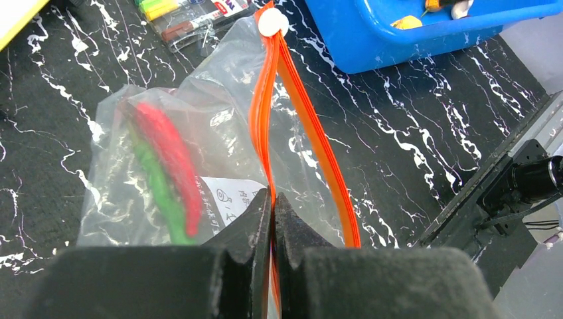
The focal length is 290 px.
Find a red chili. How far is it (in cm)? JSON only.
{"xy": [174, 156], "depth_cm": 31.8}
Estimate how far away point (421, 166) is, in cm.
42.6
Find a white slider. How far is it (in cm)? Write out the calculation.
Location: (271, 22)
Endpoints: (257, 22), (288, 22)
Size in pixels = 288 − 257 = 31 px
Physical size ≈ 1.7 cm
Distance from the camera = focal length × physical size / size in pixels = 290 × 1.7 / 31 = 15.9 cm
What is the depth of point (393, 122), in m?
0.43
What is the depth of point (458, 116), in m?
0.48
